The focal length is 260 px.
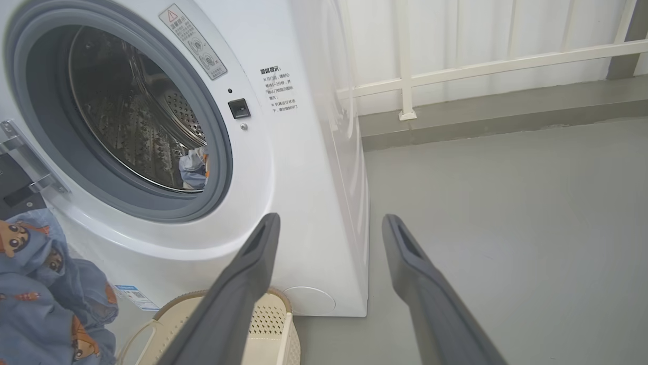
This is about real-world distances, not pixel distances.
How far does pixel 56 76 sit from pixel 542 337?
2.914 ft

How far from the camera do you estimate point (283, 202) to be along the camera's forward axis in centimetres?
36.1

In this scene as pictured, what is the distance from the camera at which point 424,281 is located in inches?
2.83

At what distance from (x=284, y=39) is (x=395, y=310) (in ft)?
1.673

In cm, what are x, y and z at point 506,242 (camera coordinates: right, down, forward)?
(42.6, 13.9, 59.4)

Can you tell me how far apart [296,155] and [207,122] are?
11.9 cm

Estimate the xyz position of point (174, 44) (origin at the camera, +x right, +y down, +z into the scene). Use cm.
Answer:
(-16.3, -15.0, 28.7)

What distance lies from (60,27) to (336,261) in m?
0.488

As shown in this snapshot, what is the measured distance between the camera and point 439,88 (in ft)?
3.818

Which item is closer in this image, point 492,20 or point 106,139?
point 106,139

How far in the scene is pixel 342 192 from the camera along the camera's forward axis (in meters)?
0.380

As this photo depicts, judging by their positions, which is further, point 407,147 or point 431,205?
point 407,147

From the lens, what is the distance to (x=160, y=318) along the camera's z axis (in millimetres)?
475

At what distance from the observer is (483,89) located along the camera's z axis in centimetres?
114.7

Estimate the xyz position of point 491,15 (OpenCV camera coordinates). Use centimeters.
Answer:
(61.1, -60.9, 96.1)

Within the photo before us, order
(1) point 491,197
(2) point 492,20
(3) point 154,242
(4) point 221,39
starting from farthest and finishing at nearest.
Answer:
1. (2) point 492,20
2. (1) point 491,197
3. (3) point 154,242
4. (4) point 221,39

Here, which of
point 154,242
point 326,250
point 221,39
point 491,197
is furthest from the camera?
point 491,197

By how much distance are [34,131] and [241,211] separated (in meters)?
0.336

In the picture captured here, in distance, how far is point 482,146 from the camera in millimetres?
967

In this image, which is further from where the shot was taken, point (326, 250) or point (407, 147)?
point (407, 147)

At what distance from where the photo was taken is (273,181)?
34.5 cm

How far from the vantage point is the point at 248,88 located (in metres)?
0.299

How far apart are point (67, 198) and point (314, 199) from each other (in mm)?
466
